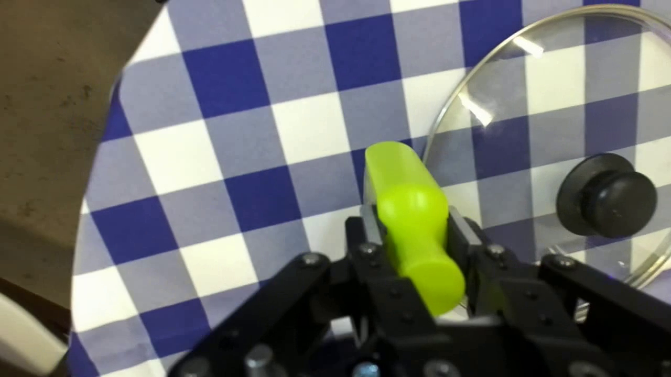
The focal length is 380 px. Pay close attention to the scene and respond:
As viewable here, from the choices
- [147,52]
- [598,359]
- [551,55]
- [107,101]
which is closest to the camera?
[598,359]

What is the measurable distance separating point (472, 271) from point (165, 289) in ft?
0.780

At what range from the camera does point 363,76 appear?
255mm

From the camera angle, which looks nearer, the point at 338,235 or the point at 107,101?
the point at 338,235

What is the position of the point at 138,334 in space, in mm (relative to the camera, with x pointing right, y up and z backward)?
(-153, -113, -298)

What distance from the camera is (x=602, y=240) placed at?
0.326m

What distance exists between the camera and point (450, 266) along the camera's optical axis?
0.133m

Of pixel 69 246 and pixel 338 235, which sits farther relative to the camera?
pixel 69 246

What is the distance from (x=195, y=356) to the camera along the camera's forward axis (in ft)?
0.275

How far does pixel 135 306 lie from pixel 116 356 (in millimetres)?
48

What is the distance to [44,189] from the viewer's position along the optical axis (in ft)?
3.599

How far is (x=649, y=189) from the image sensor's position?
0.247 meters

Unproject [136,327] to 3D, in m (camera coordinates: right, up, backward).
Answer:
(-0.153, -0.107, -0.296)

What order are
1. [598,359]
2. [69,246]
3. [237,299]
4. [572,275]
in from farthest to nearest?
[69,246] > [237,299] > [572,275] > [598,359]

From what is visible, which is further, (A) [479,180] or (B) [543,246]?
(B) [543,246]

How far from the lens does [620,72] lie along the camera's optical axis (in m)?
0.278

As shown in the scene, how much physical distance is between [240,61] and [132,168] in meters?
0.102

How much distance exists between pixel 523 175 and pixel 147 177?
0.273m

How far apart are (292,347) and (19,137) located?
127.9cm

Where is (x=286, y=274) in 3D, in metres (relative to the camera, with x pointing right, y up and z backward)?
(-0.014, -0.025, -0.113)

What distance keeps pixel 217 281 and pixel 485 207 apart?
0.701 feet

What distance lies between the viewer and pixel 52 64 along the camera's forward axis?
1000 mm

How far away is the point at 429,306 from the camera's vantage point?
0.136 meters
